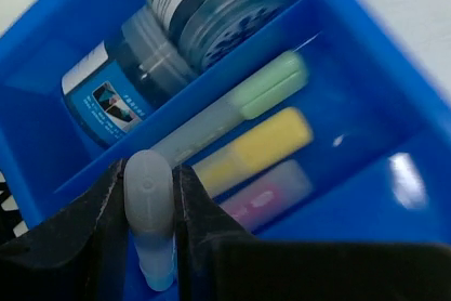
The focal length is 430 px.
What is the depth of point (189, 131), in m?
0.254
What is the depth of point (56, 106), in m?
0.307
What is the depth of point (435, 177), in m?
0.212
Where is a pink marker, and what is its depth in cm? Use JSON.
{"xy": [269, 192], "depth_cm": 23.8}
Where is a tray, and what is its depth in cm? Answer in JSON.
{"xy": [372, 67], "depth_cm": 18.1}
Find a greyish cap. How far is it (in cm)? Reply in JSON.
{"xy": [148, 206], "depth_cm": 11.3}
